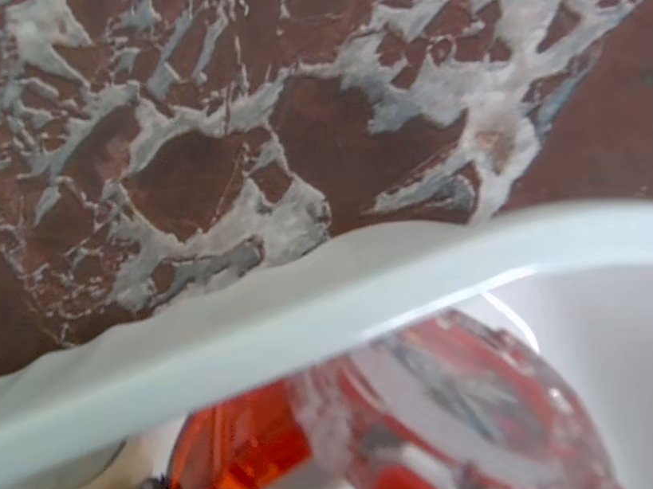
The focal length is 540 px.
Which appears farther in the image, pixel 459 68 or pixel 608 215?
pixel 459 68

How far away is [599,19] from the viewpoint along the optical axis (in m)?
0.131

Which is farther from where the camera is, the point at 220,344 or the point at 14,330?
the point at 14,330

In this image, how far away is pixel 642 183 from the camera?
0.458 feet

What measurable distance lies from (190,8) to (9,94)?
4.4cm

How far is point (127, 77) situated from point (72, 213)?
0.031 meters

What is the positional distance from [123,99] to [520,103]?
8.6 cm

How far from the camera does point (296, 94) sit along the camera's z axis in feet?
0.385

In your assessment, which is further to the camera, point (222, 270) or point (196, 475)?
point (222, 270)

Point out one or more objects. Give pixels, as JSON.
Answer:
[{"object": "translucent orange watch", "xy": [466, 439]}]

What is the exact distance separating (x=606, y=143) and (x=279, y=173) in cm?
7.1

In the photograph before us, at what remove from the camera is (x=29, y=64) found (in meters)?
0.102

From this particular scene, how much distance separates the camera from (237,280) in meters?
0.121

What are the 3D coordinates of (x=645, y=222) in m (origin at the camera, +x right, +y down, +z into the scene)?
(0.029, -0.002, 0.062)

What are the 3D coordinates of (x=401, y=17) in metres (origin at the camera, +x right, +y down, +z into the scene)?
(0.015, -0.046, 0.120)

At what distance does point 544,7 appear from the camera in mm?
127

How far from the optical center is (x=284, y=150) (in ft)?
0.389

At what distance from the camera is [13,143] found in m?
0.103
